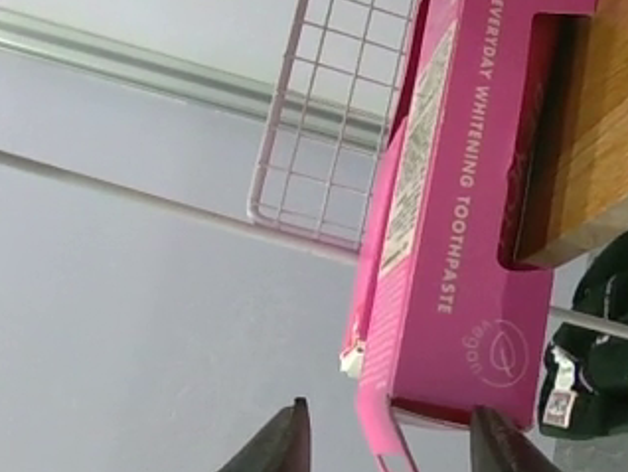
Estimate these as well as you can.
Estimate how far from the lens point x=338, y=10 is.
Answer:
It's roughly 60.6 cm from the lens.
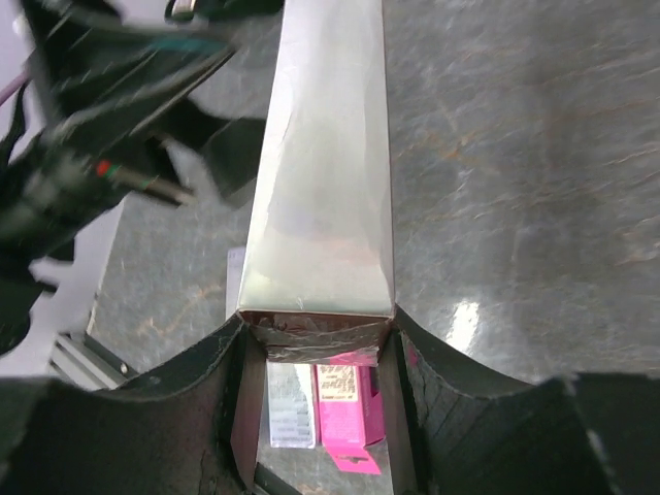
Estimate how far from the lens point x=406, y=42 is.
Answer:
It's roughly 35.6 cm from the lens.
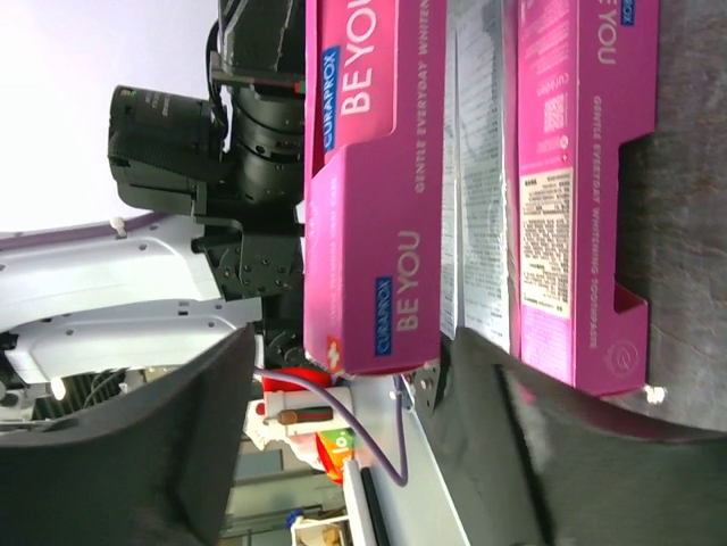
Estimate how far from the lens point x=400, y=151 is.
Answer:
It's roughly 11.8 cm from the lens.
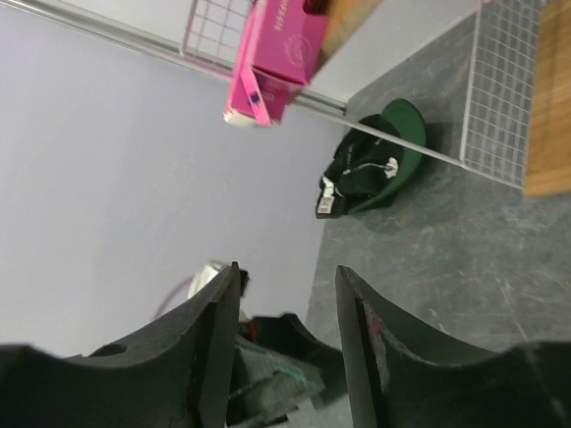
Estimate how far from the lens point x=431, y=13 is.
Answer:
It's roughly 49.8 cm from the lens.
